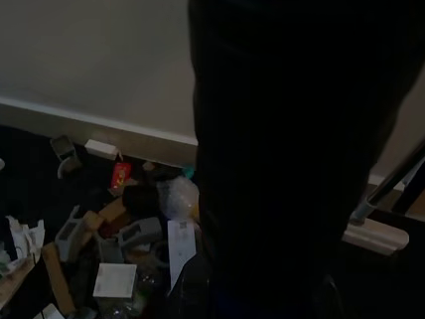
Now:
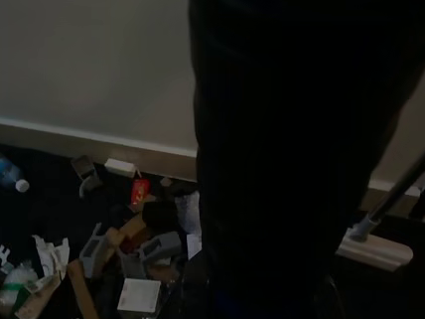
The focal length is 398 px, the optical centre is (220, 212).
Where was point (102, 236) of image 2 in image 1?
[80, 219]
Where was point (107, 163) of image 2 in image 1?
[88, 144]
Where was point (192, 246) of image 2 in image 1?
[172, 233]
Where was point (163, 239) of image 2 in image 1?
[143, 224]
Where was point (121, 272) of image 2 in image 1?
[98, 257]
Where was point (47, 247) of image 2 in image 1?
[21, 229]
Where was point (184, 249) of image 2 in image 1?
[164, 236]
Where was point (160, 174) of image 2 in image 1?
[142, 158]
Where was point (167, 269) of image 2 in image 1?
[146, 255]
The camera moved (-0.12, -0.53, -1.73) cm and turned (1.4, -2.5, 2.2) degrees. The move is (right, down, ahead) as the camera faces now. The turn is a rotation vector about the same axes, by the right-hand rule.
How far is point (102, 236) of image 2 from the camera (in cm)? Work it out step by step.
In image 1: (80, 219)
Lens distortion: small
Corrected for the turn = (80, 219) rotated by (-1.4, 2.5, -2.2) degrees = (100, 234)
Shift in x = 100 − 102 = -2 px, too small to triangulate
Depth by eye ≈ 76.9 cm
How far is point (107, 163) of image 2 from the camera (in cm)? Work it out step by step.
In image 1: (88, 144)
Lens distortion: small
Corrected for the turn = (88, 144) rotated by (-1.4, 2.5, -2.2) degrees = (105, 160)
Shift in y = 160 − 163 = -3 px, too small to triangulate
Depth by eye ≈ 87.2 cm
